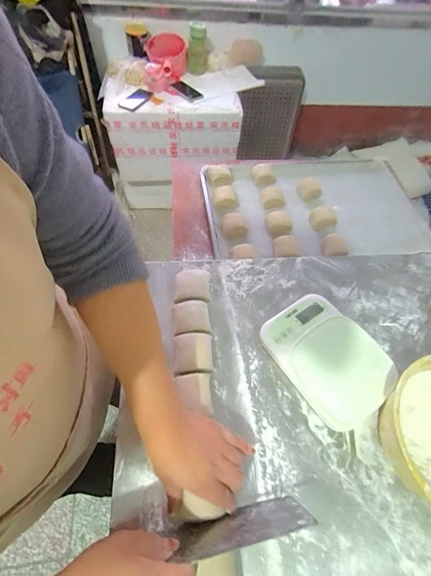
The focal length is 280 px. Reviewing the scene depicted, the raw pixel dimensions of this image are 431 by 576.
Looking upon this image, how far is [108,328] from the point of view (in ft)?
1.010

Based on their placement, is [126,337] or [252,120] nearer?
[126,337]

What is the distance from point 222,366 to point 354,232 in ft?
1.952

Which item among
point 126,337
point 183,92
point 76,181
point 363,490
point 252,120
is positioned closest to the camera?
point 76,181

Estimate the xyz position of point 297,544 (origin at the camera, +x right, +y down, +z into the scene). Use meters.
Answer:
(0.103, 0.320, 0.354)

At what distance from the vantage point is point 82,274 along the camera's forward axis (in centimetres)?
26.9

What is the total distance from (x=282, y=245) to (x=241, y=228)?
113 millimetres

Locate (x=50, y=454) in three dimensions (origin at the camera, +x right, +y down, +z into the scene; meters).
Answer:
(-0.180, 0.181, 0.309)

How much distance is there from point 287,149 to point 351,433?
1.894 m

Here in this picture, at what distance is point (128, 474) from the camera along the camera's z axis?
37.9 cm

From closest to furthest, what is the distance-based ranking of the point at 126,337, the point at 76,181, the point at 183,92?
the point at 76,181 < the point at 126,337 < the point at 183,92

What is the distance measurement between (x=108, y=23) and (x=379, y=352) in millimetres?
1731

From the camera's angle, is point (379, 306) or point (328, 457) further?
point (379, 306)

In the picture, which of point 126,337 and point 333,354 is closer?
point 126,337

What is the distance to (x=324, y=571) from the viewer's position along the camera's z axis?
343 millimetres

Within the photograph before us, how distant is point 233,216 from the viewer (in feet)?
2.431

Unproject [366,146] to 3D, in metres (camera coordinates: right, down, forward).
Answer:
(1.142, -1.071, 2.144)

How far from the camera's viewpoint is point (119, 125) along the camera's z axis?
120.4 cm

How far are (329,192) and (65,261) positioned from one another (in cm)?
91.7

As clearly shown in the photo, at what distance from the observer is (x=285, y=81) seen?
157.3 cm

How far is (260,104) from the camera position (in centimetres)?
154.8

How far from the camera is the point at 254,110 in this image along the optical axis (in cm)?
158.5

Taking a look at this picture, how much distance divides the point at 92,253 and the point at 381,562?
1.644ft
